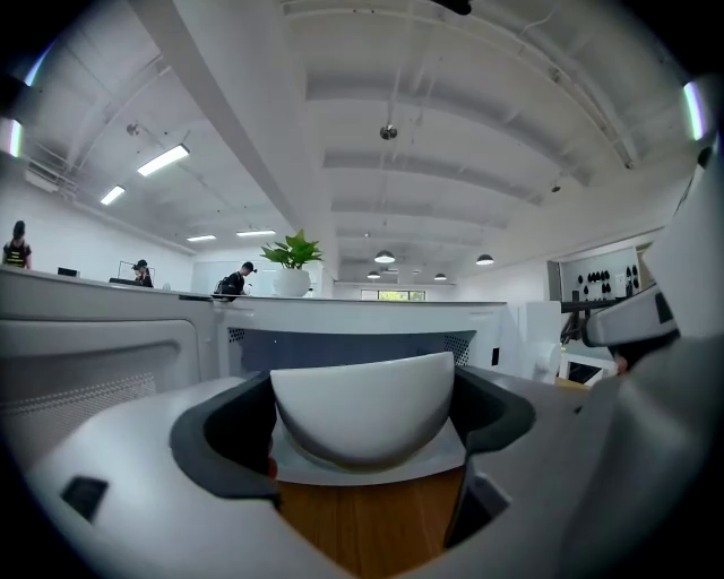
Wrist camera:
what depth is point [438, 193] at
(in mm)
3669 mm
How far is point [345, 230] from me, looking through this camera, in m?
5.332 m
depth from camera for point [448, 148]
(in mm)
2405 mm
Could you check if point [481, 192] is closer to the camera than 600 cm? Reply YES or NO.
YES
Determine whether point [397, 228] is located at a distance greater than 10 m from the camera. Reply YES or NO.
NO
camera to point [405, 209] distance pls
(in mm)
4306 mm
